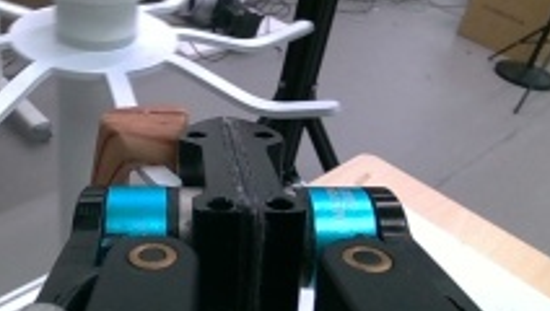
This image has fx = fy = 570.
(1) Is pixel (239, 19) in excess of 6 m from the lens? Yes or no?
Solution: no
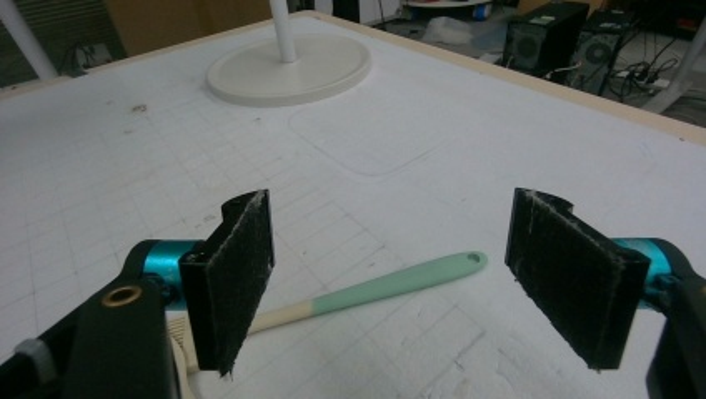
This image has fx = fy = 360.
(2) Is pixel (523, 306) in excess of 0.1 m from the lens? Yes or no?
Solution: yes
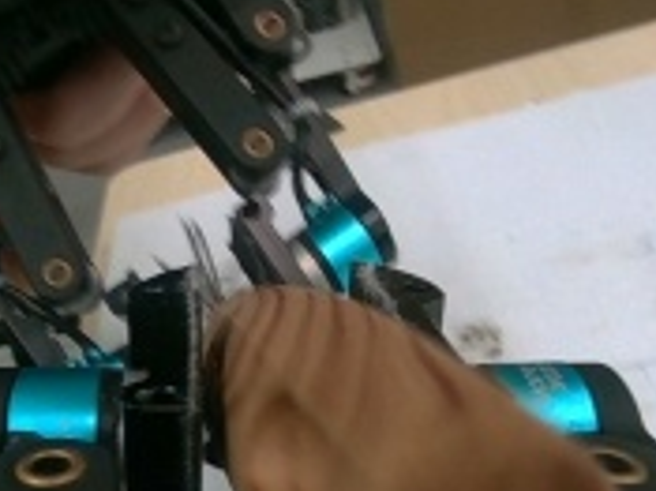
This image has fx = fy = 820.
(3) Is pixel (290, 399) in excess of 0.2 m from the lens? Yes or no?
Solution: no
